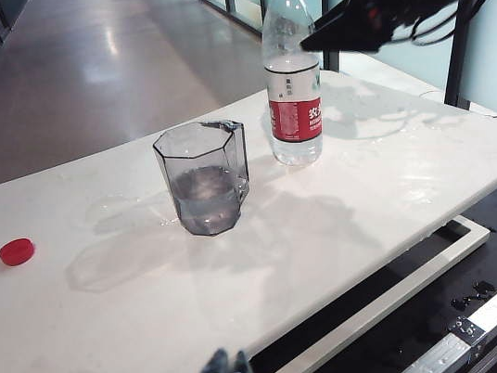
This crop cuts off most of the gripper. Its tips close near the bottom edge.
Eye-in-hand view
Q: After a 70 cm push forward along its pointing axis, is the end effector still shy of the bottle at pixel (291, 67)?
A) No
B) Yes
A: A)
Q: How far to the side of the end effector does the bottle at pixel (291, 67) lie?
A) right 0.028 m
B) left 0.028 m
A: A)
